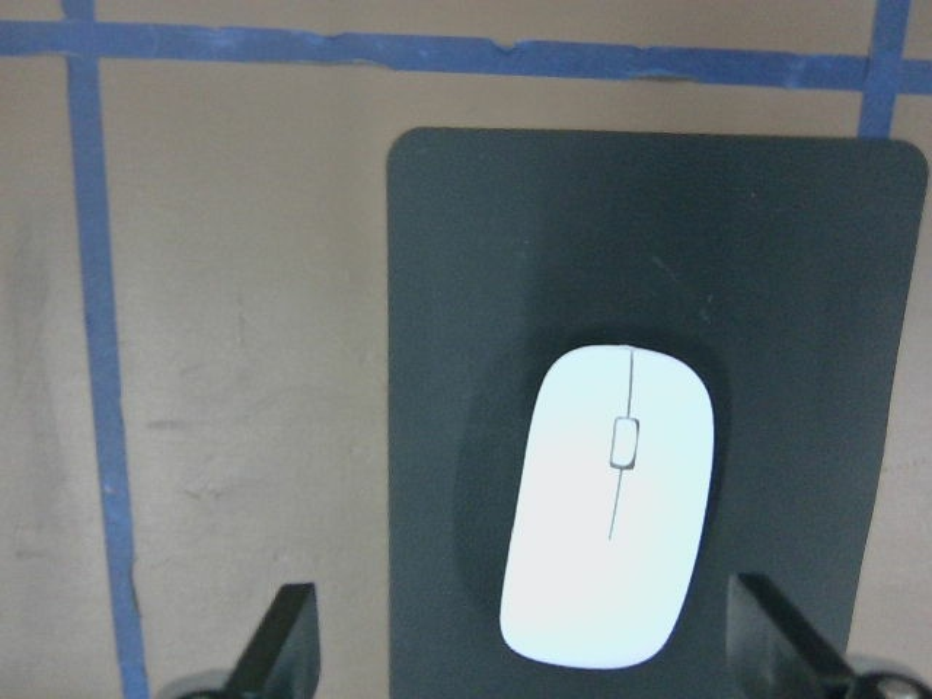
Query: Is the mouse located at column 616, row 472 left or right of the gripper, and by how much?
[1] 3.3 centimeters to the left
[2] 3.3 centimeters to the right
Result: 2
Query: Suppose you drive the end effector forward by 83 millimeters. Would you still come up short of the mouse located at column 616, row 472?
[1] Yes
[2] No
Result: 2
